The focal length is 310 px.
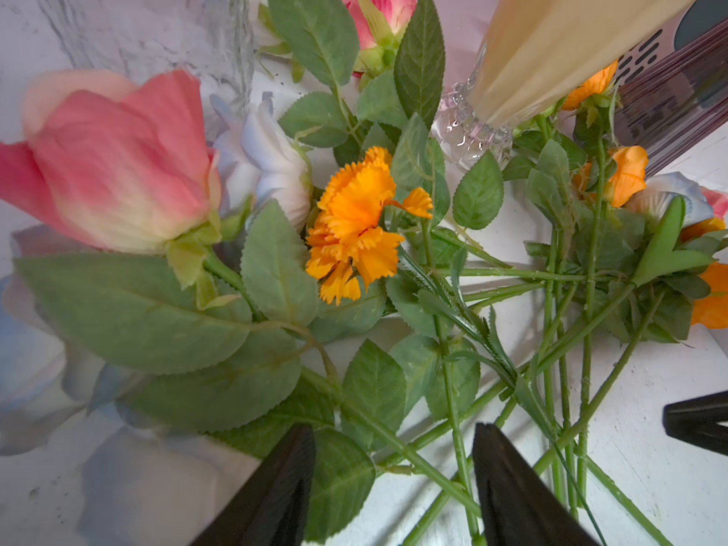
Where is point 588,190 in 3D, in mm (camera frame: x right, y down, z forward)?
(224, -77, 284)

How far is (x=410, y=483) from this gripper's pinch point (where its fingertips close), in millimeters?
94

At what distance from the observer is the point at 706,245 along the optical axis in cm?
26.8

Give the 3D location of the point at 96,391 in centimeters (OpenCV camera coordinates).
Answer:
(-8.2, 3.4, 10.3)

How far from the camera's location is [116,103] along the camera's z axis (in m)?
0.096

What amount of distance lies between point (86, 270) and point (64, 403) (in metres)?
0.039

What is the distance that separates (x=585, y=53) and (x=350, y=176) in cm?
16.6

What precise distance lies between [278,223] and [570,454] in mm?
235

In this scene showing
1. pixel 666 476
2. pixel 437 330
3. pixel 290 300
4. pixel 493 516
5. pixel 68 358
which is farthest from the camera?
pixel 666 476

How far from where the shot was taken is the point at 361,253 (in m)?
0.138

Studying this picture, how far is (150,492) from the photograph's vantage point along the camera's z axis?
9.3 centimetres

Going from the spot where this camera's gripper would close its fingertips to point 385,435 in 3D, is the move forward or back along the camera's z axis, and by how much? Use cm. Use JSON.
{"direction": "forward", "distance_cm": 4.9}

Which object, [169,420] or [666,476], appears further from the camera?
[666,476]

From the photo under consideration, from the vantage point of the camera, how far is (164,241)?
4.39 inches

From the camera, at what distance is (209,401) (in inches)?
4.37

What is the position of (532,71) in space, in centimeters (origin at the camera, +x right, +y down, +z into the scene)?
(11.1, -12.4, 18.9)

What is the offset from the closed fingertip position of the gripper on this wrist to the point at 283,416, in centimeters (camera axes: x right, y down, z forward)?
(-4.0, 0.4, 2.9)

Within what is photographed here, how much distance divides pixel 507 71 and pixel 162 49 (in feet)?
0.645

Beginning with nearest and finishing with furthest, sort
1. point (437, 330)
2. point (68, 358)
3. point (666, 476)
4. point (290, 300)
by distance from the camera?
point (68, 358) < point (290, 300) < point (437, 330) < point (666, 476)

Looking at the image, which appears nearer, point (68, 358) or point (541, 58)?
point (68, 358)

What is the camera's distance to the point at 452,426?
0.167 m

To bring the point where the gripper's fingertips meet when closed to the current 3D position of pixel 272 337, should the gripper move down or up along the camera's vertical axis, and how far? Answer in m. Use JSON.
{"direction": "up", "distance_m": 0.025}

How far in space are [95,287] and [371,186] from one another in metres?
0.100

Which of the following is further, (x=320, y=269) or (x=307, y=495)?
(x=320, y=269)

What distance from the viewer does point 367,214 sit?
139mm

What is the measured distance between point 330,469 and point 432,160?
176mm

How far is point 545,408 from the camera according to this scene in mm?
207
